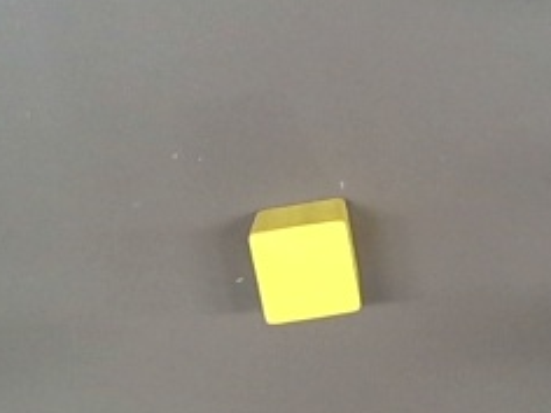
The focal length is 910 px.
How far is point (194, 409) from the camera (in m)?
0.530
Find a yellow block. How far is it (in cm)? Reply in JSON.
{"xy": [297, 241], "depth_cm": 44.7}
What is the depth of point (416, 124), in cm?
48.3
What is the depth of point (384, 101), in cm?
48.1
